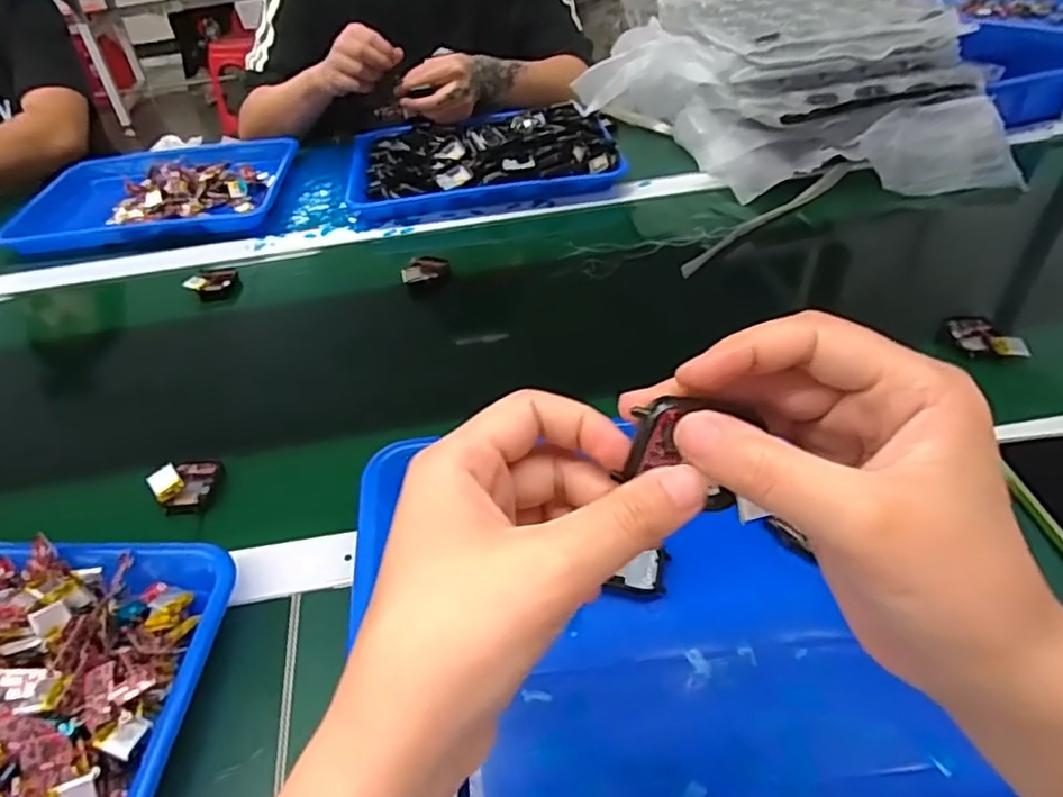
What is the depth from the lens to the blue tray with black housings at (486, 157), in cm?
82.7
